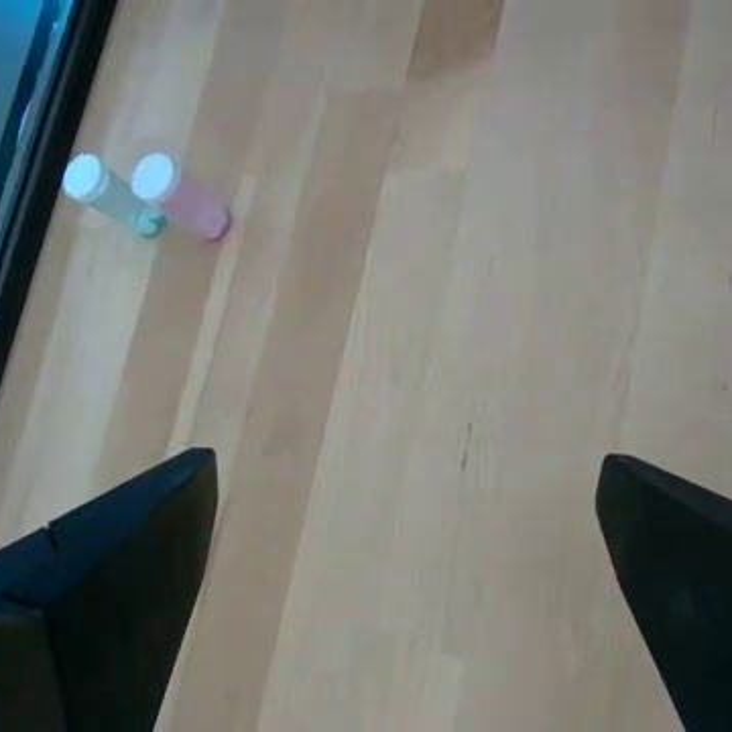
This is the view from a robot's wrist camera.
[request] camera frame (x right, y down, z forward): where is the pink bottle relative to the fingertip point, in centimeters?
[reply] (-9.7, -11.2, 25.5)
